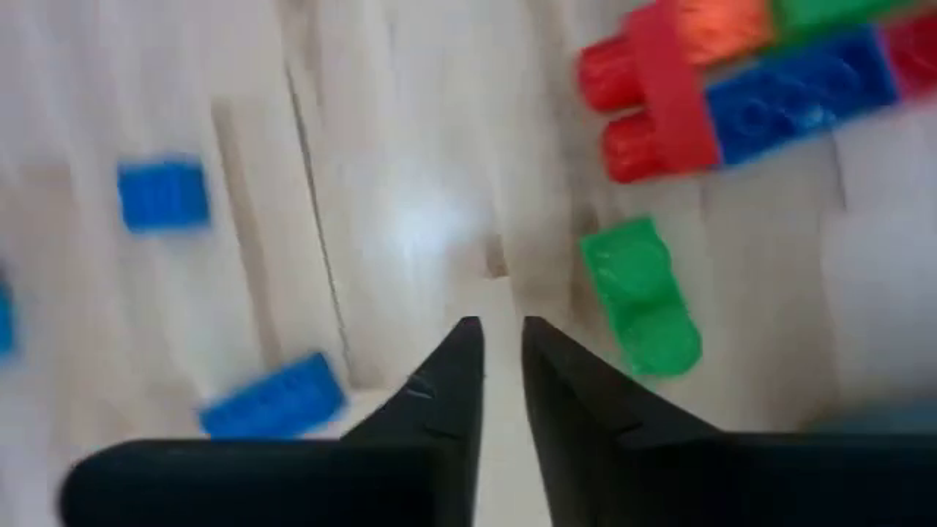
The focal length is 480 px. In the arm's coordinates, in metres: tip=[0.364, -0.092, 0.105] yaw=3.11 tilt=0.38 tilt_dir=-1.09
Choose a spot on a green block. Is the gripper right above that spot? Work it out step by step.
Green block: at (625, 253)
Spot straight below the gripper: (536, 292)
Error right in the image ≈ 0.034 m
Error up in the image ≈ 0.019 m
Image right, in the arm's axes = (cos(yaw), sin(yaw)) = (cos(3.11), sin(3.11)) = (-1.000, 0.032)
Image up, in the arm's axes = (-sin(yaw), cos(yaw)) = (-0.032, -1.000)
Move = error right · image right + error up · image up = 0.034 · (-1.000, 0.032) + 0.019 · (-0.032, -1.000) = (-0.035, -0.018) m
New position = tip + move = (0.364, -0.092) + (-0.035, -0.018) = (0.329, -0.110) m
Distance to move = √((-0.035)² + (-0.018)²) = 0.039 m
Lined up (within 0.02 m)? 0.039 ≥ 0.02, so no
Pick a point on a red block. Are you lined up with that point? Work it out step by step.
Red block: at (909, 35)
Spot straight below the gripper: (536, 292)
Error right in the image ≈ 0.132 m
Error up in the image ≈ 0.097 m
Image right, in the arm's axes = (cos(yaw), sin(yaw)) = (cos(3.11), sin(3.11)) = (-1.000, 0.032)
Image up, in the arm's axes = (-sin(yaw), cos(yaw)) = (-0.032, -1.000)
Move = error right · image right + error up · image up = 0.132 · (-1.000, 0.032) + 0.097 · (-0.032, -1.000) = (-0.135, -0.093) m
New position = tip + move = (0.364, -0.092) + (-0.135, -0.093) = (0.229, -0.185) m
Distance to move = √((-0.135)² + (-0.093)²) = 0.164 m
Lined up (within 0.02 m)? 0.164 ≥ 0.02, so no
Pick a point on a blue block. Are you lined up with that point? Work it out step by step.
Blue block: at (814, 87)
Spot straight below the gripper: (536, 292)
Error right in the image ≈ 0.102 m
Error up in the image ≈ 0.081 m
Image right, in the arm's axes = (cos(yaw), sin(yaw)) = (cos(3.11), sin(3.11)) = (-1.000, 0.032)
Image up, in the arm's axes = (-sin(yaw), cos(yaw)) = (-0.032, -1.000)
Move = error right · image right + error up · image up = 0.102 · (-1.000, 0.032) + 0.081 · (-0.032, -1.000) = (-0.105, -0.078) m
New position = tip + move = (0.364, -0.092) + (-0.105, -0.078) = (0.259, -0.170) m
Distance to move = √((-0.105)² + (-0.078)²) = 0.131 m
Lined up (within 0.02 m)? 0.131 ≥ 0.02, so no
